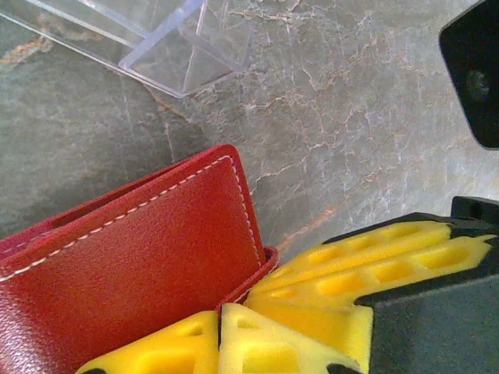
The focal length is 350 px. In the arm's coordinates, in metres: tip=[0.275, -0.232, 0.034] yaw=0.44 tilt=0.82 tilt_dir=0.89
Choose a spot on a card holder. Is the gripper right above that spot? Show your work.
Card holder: at (118, 276)
Going straight down, the gripper lands at: (173, 300)
Offset right in the image: about -0.026 m
Offset up in the image: about 0.019 m
Image right, in the arm's axes = (cos(yaw), sin(yaw)) = (cos(0.44), sin(0.44)) = (0.905, 0.426)
Image up, in the arm's axes = (-sin(yaw), cos(yaw)) = (-0.426, 0.905)
Move = offset right * image right + offset up * image up = -0.026 * (0.905, 0.426) + 0.019 * (-0.426, 0.905) = (-0.032, 0.006) m
Target = tip + move = (0.275, -0.232) + (-0.032, 0.006) = (0.243, -0.226) m
Distance to move = sqrt((-0.032)^2 + 0.006^2) = 0.033 m
Lined up (within 0.02 m)? 0.033 >= 0.02, so no
